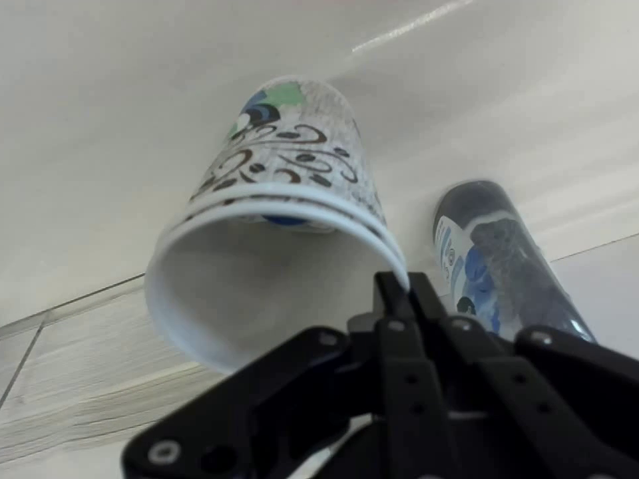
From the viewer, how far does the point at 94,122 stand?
0.278 m

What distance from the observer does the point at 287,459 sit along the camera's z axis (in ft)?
0.347

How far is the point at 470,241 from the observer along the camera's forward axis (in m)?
0.280

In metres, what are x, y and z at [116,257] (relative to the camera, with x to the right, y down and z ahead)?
(-0.143, 0.013, 0.342)

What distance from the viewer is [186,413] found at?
0.308ft

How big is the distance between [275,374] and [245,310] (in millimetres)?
97

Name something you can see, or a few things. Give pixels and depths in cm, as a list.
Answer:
- dish soap bottle [492,260]: 26.0 cm

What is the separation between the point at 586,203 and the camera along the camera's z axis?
32.6cm

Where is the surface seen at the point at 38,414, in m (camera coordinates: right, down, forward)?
(-0.171, 0.107, 0.295)

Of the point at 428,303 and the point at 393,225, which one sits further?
the point at 393,225

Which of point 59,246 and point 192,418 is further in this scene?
point 59,246

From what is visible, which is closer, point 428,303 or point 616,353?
point 616,353

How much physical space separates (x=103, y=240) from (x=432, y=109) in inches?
9.09

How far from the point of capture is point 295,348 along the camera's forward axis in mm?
115

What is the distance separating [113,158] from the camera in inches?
11.53

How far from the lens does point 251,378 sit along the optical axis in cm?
10.4

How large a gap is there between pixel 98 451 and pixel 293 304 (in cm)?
15.3

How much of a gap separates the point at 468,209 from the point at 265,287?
148mm
